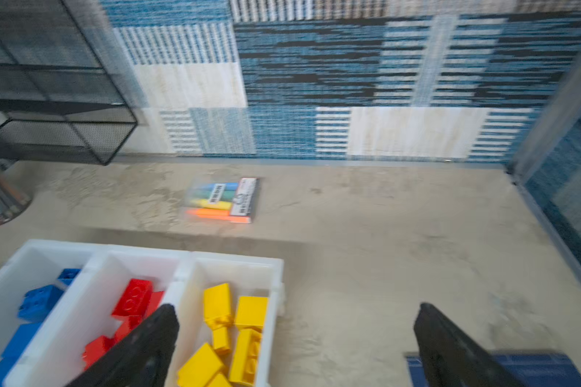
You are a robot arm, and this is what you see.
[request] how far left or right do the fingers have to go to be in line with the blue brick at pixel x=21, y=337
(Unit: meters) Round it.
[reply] Left 0.32 meters
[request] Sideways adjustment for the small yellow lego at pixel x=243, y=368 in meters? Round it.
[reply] Left 0.06 meters
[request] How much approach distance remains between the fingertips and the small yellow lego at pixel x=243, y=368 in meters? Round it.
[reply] Approx. 0.09 meters
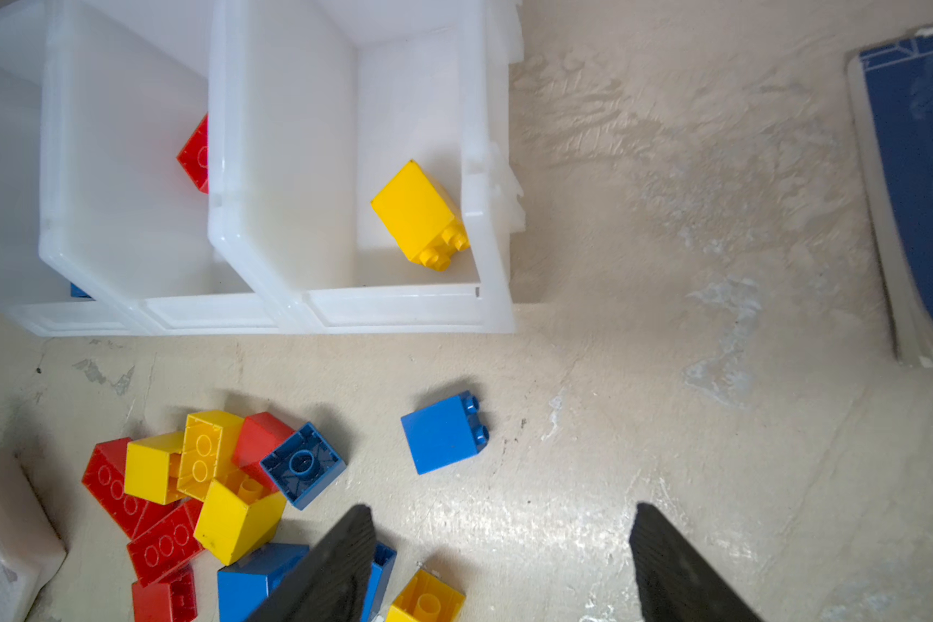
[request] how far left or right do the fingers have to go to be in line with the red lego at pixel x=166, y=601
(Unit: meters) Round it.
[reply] Left 0.23 meters
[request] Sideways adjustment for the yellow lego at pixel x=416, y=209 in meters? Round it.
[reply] Left 0.04 meters
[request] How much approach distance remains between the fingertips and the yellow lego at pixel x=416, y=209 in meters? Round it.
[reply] Approx. 0.13 meters
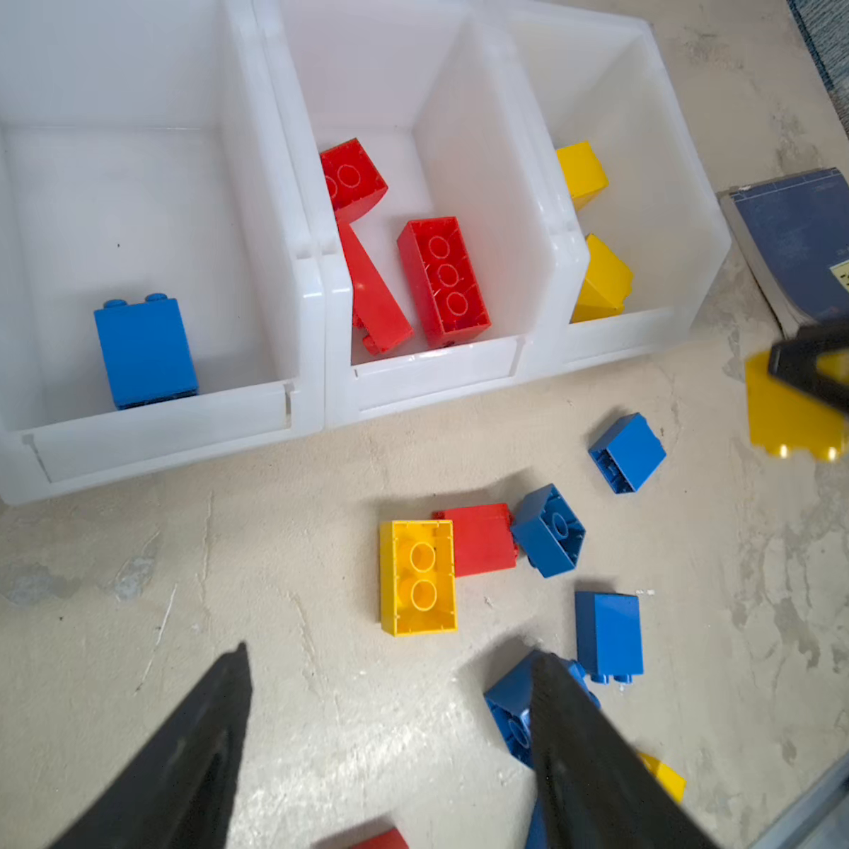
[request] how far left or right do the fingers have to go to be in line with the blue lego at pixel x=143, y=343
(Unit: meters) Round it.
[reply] Left 0.10 meters
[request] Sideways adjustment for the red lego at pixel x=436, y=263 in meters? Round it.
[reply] Right 0.03 meters
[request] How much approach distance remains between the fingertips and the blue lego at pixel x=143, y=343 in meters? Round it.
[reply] Approx. 0.13 meters
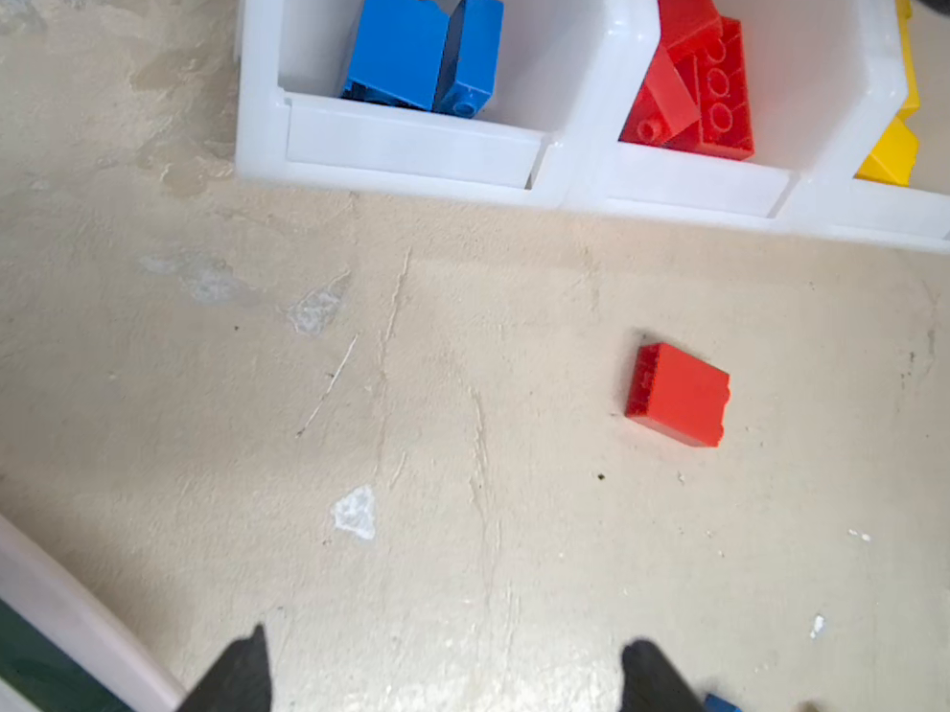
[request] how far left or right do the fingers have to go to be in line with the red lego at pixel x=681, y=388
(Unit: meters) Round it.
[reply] Right 0.10 meters
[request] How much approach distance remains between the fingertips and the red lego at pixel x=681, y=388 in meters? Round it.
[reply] Approx. 0.17 meters
